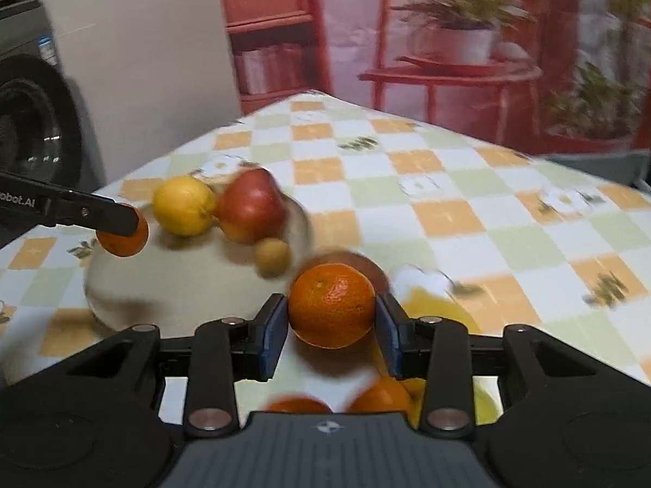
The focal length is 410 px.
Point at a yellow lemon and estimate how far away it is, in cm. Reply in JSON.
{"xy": [184, 203], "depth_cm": 32.8}
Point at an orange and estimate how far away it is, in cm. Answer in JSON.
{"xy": [332, 309], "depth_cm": 12.9}
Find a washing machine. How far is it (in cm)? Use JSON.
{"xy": [2, 107], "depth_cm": 84.9}
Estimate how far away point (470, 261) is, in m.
0.307
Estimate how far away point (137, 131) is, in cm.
123.2
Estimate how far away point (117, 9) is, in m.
1.010
